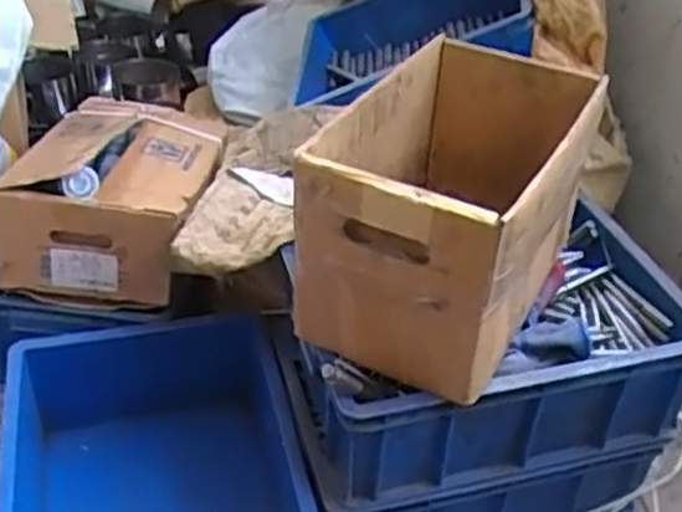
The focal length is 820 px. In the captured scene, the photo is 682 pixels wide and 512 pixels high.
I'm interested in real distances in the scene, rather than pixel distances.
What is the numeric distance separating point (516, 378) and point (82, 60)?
1107 millimetres

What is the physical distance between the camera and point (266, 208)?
3.149 feet

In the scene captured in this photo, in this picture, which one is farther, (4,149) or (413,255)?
(4,149)

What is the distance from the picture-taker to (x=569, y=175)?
0.723 m

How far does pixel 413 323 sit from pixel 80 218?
449 millimetres

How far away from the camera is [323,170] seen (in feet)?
2.172

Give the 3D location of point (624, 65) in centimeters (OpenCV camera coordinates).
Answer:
(48.0, -32.3, 137.6)

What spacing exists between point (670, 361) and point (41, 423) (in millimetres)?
717

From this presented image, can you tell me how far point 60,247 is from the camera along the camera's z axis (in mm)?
966

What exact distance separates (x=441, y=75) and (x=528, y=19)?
29.7 centimetres

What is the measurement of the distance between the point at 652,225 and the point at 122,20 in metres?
1.142

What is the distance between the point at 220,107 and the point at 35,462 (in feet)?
2.309

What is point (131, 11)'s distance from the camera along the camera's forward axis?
170.2 centimetres

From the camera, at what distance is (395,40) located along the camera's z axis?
56.22 inches

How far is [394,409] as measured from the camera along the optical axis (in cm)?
72.2

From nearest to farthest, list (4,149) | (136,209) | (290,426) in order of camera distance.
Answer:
(290,426) < (136,209) < (4,149)

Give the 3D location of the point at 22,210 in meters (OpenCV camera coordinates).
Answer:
(-0.361, -0.052, 0.943)

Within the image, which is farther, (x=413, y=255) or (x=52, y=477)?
(x=52, y=477)

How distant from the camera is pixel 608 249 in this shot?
0.949 m

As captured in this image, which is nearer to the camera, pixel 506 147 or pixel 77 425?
pixel 506 147

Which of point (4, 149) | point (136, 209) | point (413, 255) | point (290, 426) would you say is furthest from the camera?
point (4, 149)

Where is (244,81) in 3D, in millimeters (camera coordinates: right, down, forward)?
(-170, -306, 1442)

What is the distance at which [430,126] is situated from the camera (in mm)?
925
